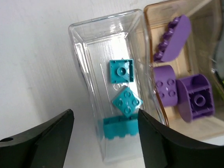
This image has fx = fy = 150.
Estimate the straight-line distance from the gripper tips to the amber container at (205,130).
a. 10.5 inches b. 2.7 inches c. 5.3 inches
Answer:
c. 5.3 inches
